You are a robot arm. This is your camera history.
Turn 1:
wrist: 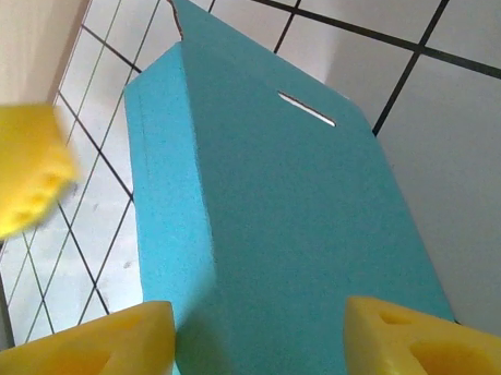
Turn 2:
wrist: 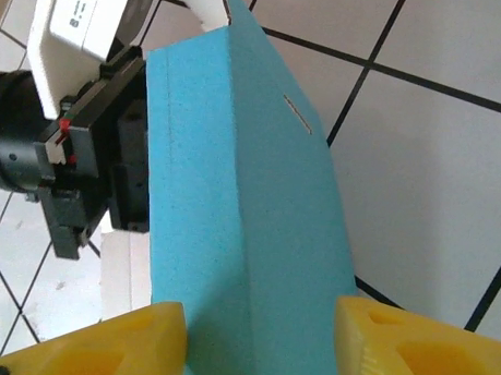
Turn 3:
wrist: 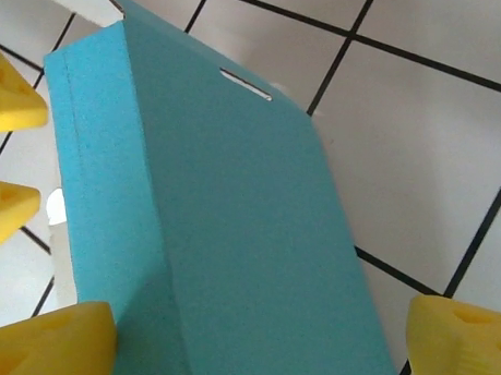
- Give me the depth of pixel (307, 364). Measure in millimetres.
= 126
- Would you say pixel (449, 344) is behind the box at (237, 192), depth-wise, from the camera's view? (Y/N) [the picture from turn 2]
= N.
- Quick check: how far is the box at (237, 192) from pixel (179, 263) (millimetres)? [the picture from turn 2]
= 21
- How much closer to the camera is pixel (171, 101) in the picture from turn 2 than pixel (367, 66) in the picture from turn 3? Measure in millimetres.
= 112
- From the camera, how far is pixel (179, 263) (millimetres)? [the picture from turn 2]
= 99
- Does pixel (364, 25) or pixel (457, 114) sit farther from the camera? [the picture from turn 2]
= pixel (364, 25)
